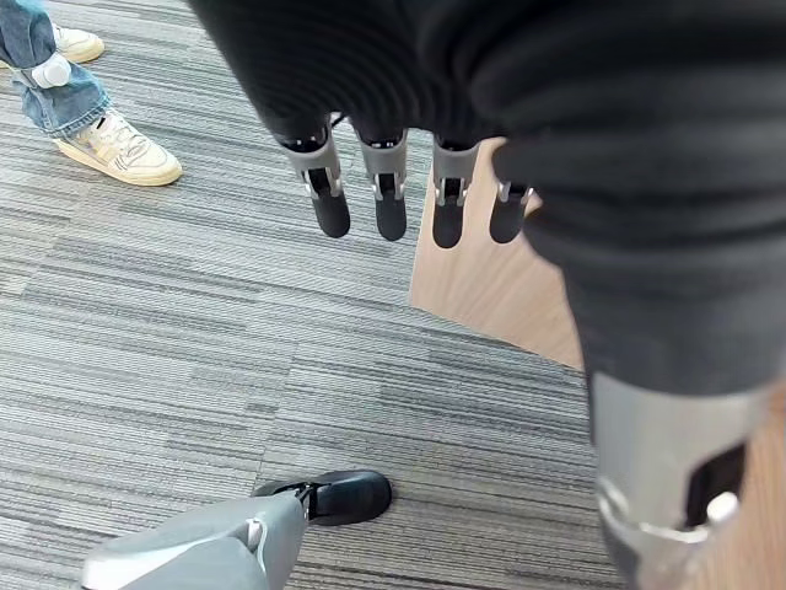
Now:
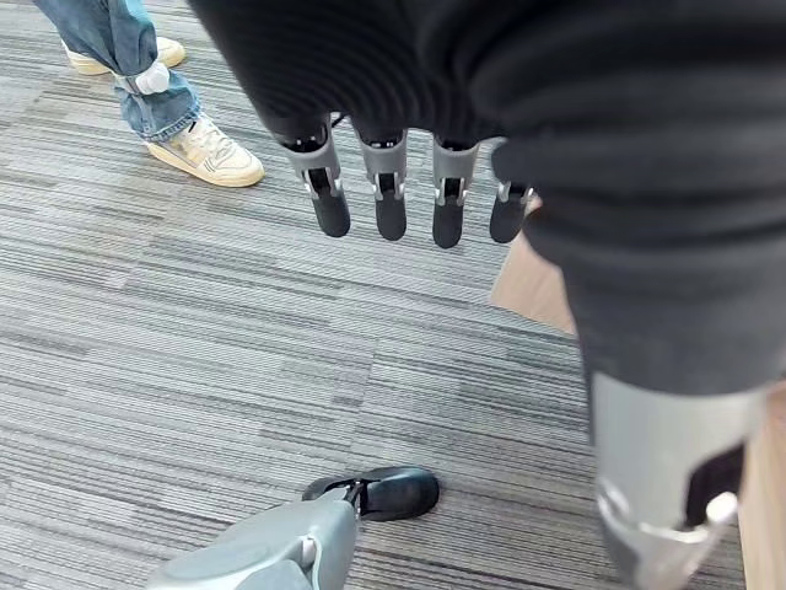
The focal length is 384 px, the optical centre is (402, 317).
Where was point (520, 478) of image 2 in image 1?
[436, 478]
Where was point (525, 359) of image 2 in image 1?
[446, 360]
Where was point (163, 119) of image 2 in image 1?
[67, 114]
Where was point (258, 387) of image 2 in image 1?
[165, 396]
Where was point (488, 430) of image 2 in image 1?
[407, 432]
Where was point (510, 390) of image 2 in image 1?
[430, 391]
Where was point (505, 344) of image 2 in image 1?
[427, 346]
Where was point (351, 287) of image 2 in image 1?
[271, 289]
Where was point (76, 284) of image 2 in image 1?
out of view
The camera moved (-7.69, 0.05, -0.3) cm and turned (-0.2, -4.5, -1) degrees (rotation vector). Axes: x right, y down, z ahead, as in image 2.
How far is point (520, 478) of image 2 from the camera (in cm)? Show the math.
Same point in image 1: (436, 478)
Lens distortion: small
Without the rotation = (436, 478) rotated by (0.2, 4.5, 1) degrees = (464, 479)
Disparity in x = 464 - 520 = -56 px
Pixels from centre = 464 - 402 = 62 px
Depth = (focal length × move right - pixels from centre × move ahead) / disparity = (384 × (-7.69) - 62 × (-0.3)) / (-56) = (-2952.96 - (-18.6)) / (-56) = -2934.36 / (-56) = 52.4 cm
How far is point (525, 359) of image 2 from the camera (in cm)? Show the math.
Same point in image 1: (446, 360)
Lens distortion: small
Without the rotation = (446, 360) rotated by (0.2, 4.5, 1) degrees = (476, 360)
Disparity in x = 476 - 525 = -49 px
Pixels from centre = 476 - 402 = 74 px
Depth = (focal length × move right - pixels from centre × move ahead) / disparity = (384 × (-7.69) - 74 × (-0.3)) / (-49) = (-2952.96 - (-22.2)) / (-49) = -2930.76 / (-49) = 59.8 cm
